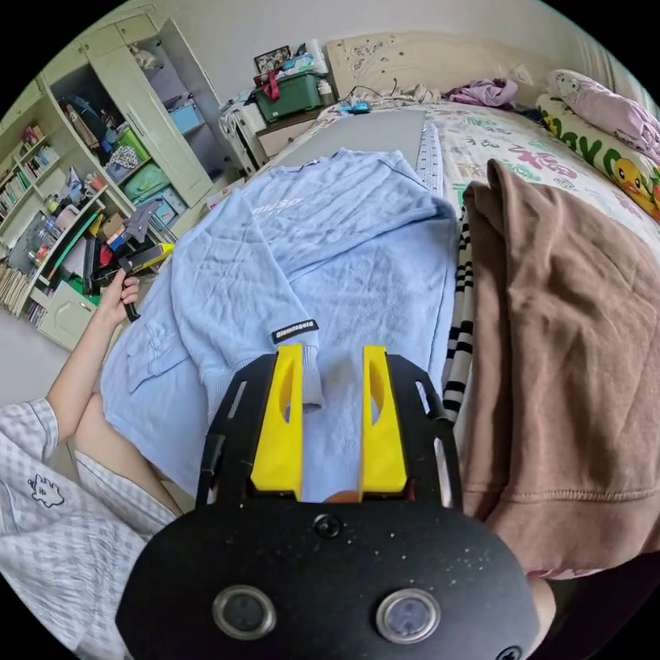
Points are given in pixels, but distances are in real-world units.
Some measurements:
Please compute the straight-line distance between the spot at 368,178 and the spot at 196,444. Answer in a sentence.
distance from the spot at 368,178 to the spot at 196,444 is roughly 20.0in
Along the viewing direction, how far away is the spot at 237,198? Answer in a sentence.
As far as I can tell, the spot at 237,198 is 20.0in from the camera.
Is the distance from the camera to the spot at 470,351 smaller than the distance from the camera to the spot at 344,190?
Yes
Quick one: depth of the spot at 368,178? Answer in a sentence.
The camera sees the spot at 368,178 at a depth of 15.2in.
Distance of the spot at 196,444 from the lens? Answer in a sentence.
Measured from the camera, the spot at 196,444 is 8.2in away.
Estimate the distance between the camera and the spot at 227,367. Answer in a sentence.
The spot at 227,367 sits 9.2in from the camera.
